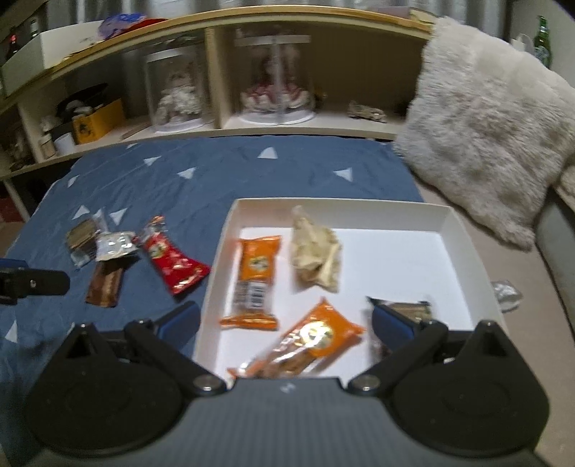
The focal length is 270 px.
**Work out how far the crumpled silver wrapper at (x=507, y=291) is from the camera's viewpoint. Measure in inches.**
About 11.7 in

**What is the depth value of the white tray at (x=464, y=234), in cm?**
About 31.0 cm

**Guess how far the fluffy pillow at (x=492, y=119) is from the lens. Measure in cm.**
About 30.2 cm

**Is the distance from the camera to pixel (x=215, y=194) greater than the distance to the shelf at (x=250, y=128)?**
Nope

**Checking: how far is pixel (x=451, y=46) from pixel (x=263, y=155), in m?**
About 0.441 m

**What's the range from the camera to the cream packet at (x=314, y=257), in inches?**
About 11.7 in

